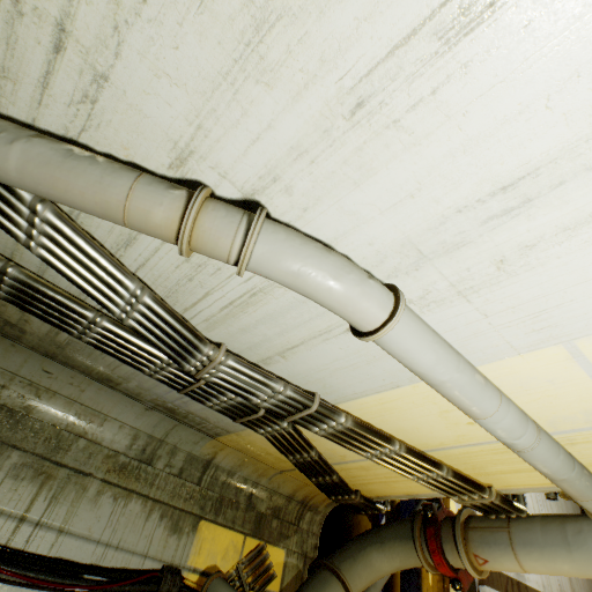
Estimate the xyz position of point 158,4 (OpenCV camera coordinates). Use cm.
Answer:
(-44, -94, 117)

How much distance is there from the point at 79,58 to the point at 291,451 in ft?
11.5

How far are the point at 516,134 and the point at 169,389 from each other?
3.21 m

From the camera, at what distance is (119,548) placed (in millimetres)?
3557

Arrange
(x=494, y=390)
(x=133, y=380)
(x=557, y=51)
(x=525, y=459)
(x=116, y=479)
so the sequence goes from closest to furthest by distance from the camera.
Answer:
(x=557, y=51) → (x=494, y=390) → (x=525, y=459) → (x=133, y=380) → (x=116, y=479)

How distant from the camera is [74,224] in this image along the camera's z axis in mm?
1882

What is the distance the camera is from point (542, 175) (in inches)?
53.9

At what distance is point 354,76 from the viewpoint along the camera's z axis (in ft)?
4.04

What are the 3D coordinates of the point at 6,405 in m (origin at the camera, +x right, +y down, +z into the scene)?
(-2.67, 1.00, 3.37)

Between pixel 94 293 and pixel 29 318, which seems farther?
pixel 29 318

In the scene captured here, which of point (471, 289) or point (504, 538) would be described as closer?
point (471, 289)

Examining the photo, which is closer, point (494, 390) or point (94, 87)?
point (94, 87)

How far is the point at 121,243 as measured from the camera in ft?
6.72

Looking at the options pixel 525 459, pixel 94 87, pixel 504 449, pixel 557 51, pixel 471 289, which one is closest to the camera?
pixel 557 51

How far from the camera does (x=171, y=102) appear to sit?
1402mm

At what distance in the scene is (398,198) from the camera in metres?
1.54

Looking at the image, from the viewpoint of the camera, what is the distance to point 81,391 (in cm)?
367

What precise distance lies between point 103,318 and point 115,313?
302 millimetres

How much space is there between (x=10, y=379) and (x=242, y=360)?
7.98 feet

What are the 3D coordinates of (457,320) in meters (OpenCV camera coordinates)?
(0.87, 0.13, 2.04)

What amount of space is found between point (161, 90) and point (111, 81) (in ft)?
0.65

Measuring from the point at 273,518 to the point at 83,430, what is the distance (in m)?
2.61

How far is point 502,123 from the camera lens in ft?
4.14
